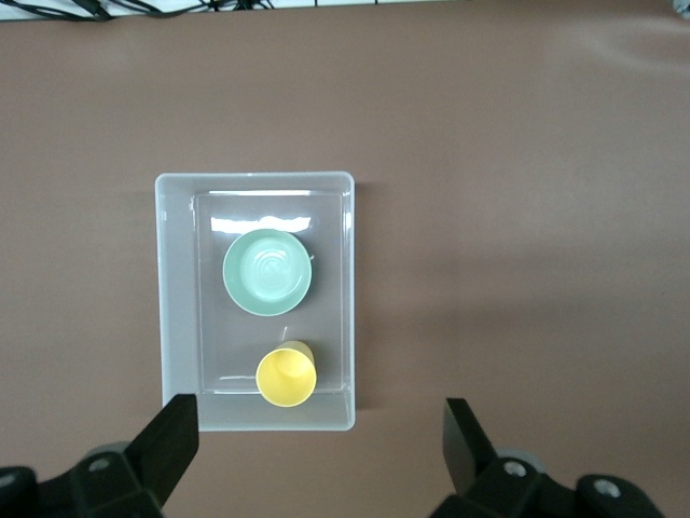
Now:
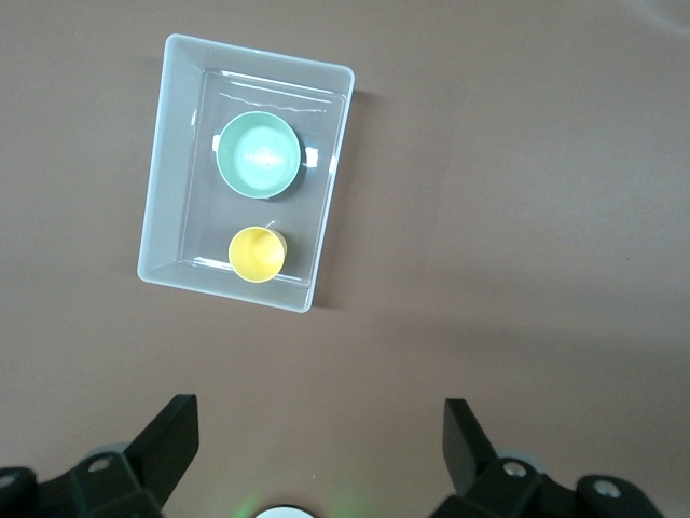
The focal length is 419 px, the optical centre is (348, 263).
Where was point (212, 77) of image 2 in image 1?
[204, 199]
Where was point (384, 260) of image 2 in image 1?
[417, 348]
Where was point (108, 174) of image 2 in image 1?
[114, 318]
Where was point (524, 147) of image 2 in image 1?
[534, 204]
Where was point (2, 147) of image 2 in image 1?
[1, 313]
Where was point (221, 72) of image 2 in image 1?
[211, 193]
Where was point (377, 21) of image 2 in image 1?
[360, 112]
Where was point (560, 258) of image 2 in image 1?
[597, 307]
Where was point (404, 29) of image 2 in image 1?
[388, 115]
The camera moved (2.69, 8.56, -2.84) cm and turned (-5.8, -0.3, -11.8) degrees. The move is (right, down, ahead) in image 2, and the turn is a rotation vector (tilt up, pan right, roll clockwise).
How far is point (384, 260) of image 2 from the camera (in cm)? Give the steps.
Same point in image 1: (417, 348)
Lens distortion: small
Corrected for the turn = (417, 348) rotated by (5.8, 0.3, 11.8) degrees = (404, 317)
Parallax in y = 317 - 260 = 57 px
Pixels from centre = 317 - 263 = 54 px
Depth = (focal length * move down - pixels from centre * move ahead) / parallax = (419 * 8.56 - 54 * (-2.84)) / 57 = (3586.64 - (-153.36)) / 57 = 3740 / 57 = 65.6 cm
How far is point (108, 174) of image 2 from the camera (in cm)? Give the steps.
Same point in image 1: (114, 318)
Lens distortion: small
Corrected for the turn = (114, 318) rotated by (5.8, 0.3, 11.8) degrees = (115, 227)
Parallax in y = 227 - 174 = 53 px
Pixels from centre = 227 - 263 = -36 px
Depth = (focal length * move down - pixels from centre * move ahead) / parallax = (419 * 8.56 - (-36) * (-2.84)) / 53 = (3586.64 - 102.24) / 53 = 3484.4 / 53 = 65.7 cm
